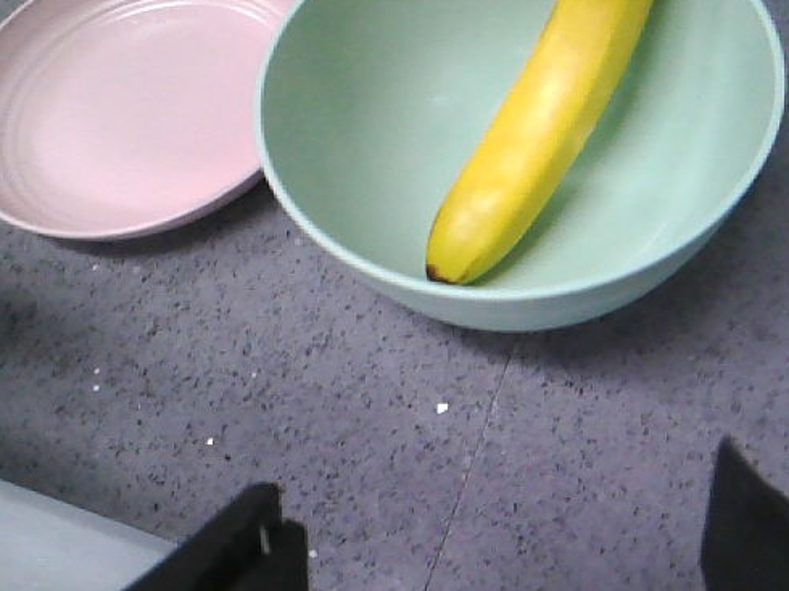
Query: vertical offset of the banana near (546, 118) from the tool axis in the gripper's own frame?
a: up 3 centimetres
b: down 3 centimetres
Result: a
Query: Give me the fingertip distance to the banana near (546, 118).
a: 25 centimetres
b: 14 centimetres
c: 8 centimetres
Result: a
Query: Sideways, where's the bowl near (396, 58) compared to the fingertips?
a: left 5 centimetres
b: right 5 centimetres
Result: a
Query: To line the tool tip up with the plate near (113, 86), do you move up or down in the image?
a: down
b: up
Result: b
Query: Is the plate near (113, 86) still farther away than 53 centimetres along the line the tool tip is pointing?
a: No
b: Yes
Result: a
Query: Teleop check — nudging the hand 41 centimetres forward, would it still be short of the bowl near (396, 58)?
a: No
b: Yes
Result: a
